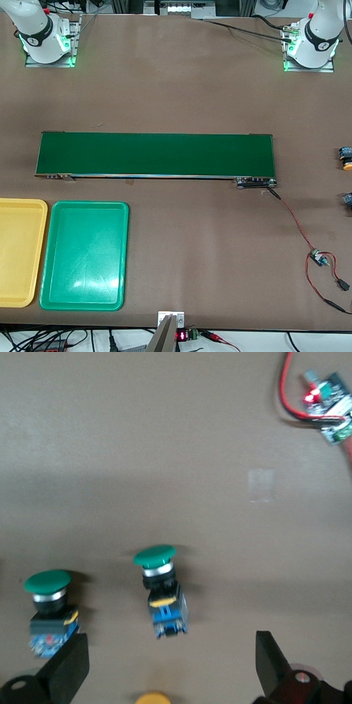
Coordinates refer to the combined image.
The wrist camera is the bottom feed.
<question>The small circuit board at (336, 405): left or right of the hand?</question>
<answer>right</answer>
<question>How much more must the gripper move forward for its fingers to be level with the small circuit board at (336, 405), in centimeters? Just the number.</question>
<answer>8.6</answer>
